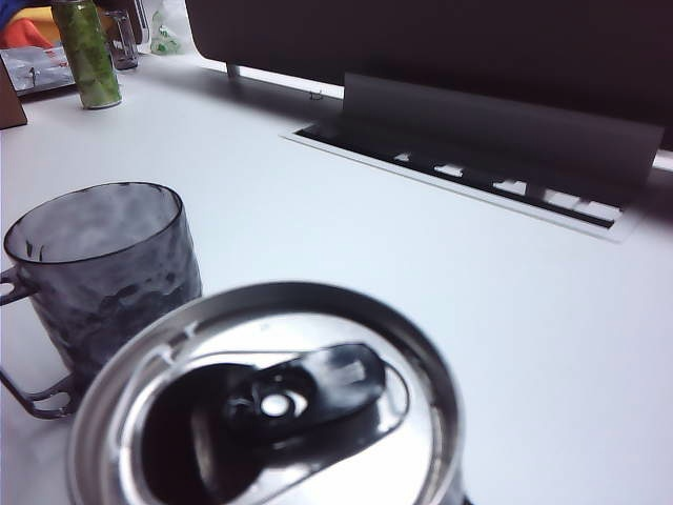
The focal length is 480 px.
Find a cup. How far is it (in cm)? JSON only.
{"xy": [103, 258], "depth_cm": 19.4}
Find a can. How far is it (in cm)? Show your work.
Pixel: (76, 16)
Edges: (67, 58), (106, 46)
Apparent size = √((106 - 67)² + (58 - 46)²) = 41 px
Physical size ≈ 5.5 cm
Distance = focal length · physical size / apparent size = 480 · 5.5 / 41 = 64.4 cm
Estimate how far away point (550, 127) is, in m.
0.451
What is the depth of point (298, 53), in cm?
68.7
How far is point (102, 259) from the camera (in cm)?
19.5
